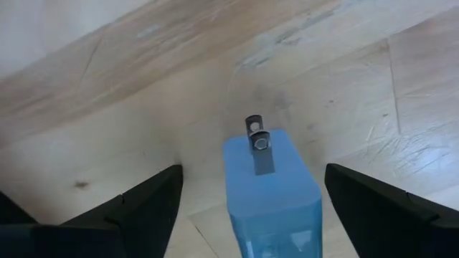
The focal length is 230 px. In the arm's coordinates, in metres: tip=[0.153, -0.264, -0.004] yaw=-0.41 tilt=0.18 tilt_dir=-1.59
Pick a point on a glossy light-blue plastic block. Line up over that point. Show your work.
Glossy light-blue plastic block: pixel (272, 188)
Spot straight below the gripper: (252, 171)
Offset right in the picture: about 0.003 m
Offset up in the picture: about 0.014 m, after correcting for the viewing angle (in raw pixels, the point is below the landing spot)
Picture right, in the arm's axes = (cos(yaw), sin(yaw)) = (cos(-0.41), sin(-0.41)) = (0.917, -0.399)
Picture up, in the arm's axes = (-sin(yaw), cos(yaw)) = (0.399, 0.917)
Move = offset right * picture right + offset up * picture up = 0.003 * (0.917, -0.399) + 0.014 * (0.399, 0.917) = (0.008, 0.012) m
Goal = tip + move = (0.153, -0.264) + (0.008, 0.012) = (0.161, -0.252) m
Distance to move = sqrt(0.008^2 + 0.012^2) = 0.014 m
Lined up to begin with (within 0.02 m)? 0.014 < 0.02, so yes
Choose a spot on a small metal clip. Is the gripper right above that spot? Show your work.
Small metal clip: pixel (259, 146)
Spot straight below the gripper: (252, 171)
Offset right in the picture: about -0.001 m
Offset up in the picture: about 0.022 m
Picture right, in the arm's axes = (cos(yaw), sin(yaw)) = (cos(-0.41), sin(-0.41)) = (0.917, -0.399)
Picture up, in the arm's axes = (-sin(yaw), cos(yaw)) = (0.399, 0.917)
Move = offset right * picture right + offset up * picture up = -0.001 * (0.917, -0.399) + 0.022 * (0.399, 0.917) = (0.008, 0.021) m
Goal = tip + move = (0.153, -0.264) + (0.008, 0.021) = (0.161, -0.243) m
Distance to move = sqrt(0.008^2 + 0.021^2) = 0.022 m
Lined up (within 0.02 m)? 0.022 >= 0.02, so no
